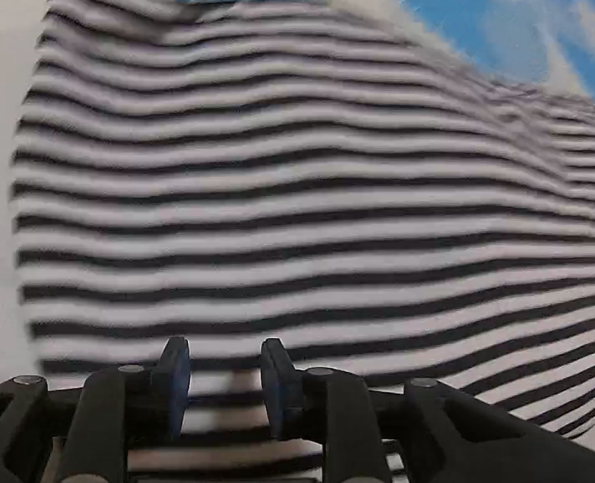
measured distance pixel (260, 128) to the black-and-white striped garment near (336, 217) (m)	0.066
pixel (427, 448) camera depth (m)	0.078
